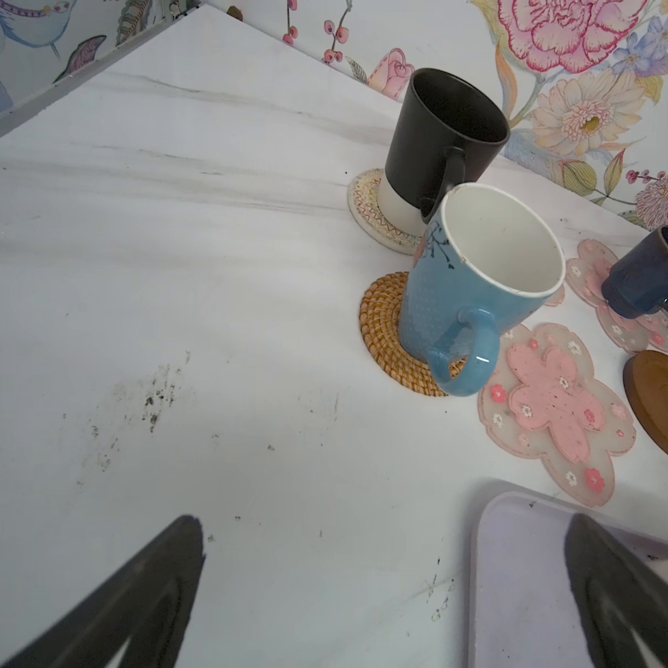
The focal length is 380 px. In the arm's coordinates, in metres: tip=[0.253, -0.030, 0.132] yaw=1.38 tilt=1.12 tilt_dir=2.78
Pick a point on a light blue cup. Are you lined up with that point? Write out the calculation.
Light blue cup: pixel (465, 304)
Going straight down, the gripper lands at: (297, 579)
Gap right in the image ≈ 0.062 m
Gap up in the image ≈ 0.115 m
Image right, in the arm's axes = (cos(yaw), sin(yaw)) = (cos(1.38), sin(1.38)) = (0.190, 0.982)
Image up, in the arm's axes = (-sin(yaw), cos(yaw)) = (-0.982, 0.190)
Move = gap right × image right + gap up × image up = 0.062 × (0.190, 0.982) + 0.115 × (-0.982, 0.190) = (-0.101, 0.083) m
Goal = tip + move = (0.253, -0.030) + (-0.101, 0.083) = (0.152, 0.053) m
Distance to move = √((-0.101)² + 0.083²) = 0.131 m
Lined up (within 0.02 m)? 0.131 ≥ 0.02, so no
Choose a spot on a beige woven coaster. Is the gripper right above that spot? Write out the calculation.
Beige woven coaster: pixel (380, 304)
Going straight down, the gripper lands at: (297, 579)
Gap right in the image ≈ 0.042 m
Gap up in the image ≈ 0.172 m
Image right, in the arm's axes = (cos(yaw), sin(yaw)) = (cos(1.38), sin(1.38)) = (0.190, 0.982)
Image up, in the arm's axes = (-sin(yaw), cos(yaw)) = (-0.982, 0.190)
Move = gap right × image right + gap up × image up = 0.042 × (0.190, 0.982) + 0.172 × (-0.982, 0.190) = (-0.161, 0.074) m
Goal = tip + move = (0.253, -0.030) + (-0.161, 0.074) = (0.092, 0.044) m
Distance to move = √((-0.161)² + 0.074²) = 0.177 m
Lined up (within 0.02 m)? 0.177 ≥ 0.02, so no
